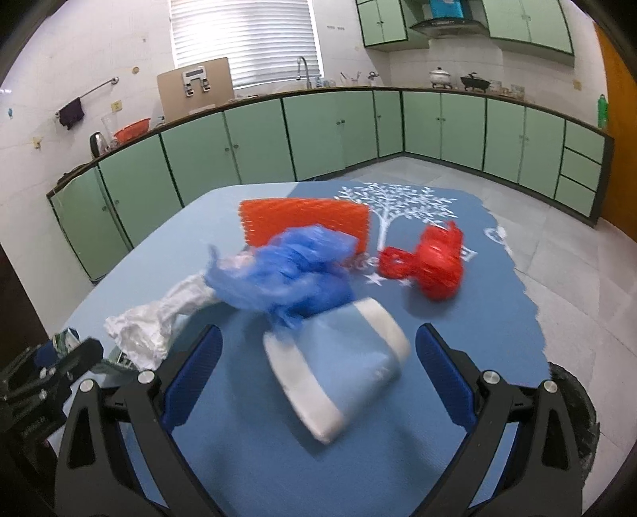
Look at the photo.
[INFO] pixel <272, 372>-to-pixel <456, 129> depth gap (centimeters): 152
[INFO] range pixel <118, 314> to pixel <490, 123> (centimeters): 234
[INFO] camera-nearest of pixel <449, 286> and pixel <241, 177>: pixel <449, 286>
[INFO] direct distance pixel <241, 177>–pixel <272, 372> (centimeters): 162
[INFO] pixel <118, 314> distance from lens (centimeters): 23
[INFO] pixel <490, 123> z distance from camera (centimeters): 138
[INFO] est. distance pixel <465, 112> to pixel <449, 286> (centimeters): 219
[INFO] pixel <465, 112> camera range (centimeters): 152
